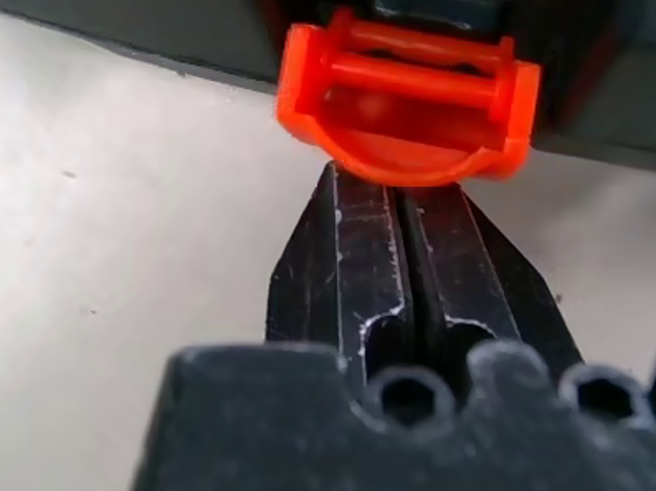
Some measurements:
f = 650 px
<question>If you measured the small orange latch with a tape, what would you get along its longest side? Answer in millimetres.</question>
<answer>27 millimeters</answer>
